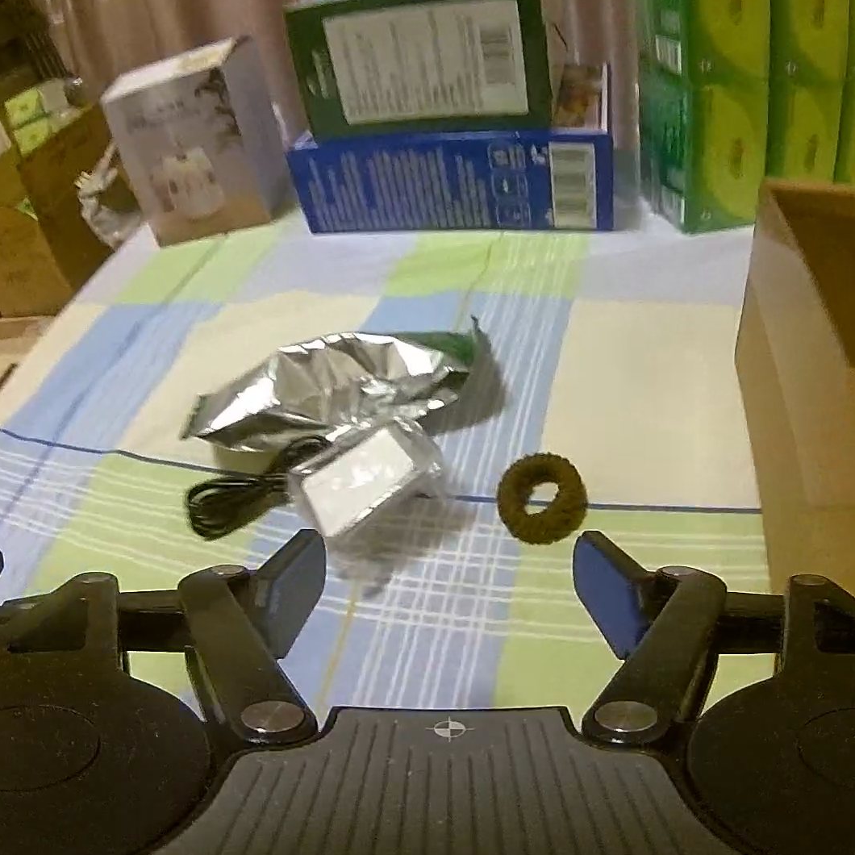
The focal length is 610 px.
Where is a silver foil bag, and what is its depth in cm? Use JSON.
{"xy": [331, 384], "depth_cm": 35.3}
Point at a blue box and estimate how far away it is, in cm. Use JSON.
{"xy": [420, 181], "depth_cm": 48.1}
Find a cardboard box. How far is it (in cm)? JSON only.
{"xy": [192, 122], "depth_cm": 48.9}
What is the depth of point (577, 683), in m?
0.238
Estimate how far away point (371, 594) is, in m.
0.285
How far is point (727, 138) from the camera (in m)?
0.408
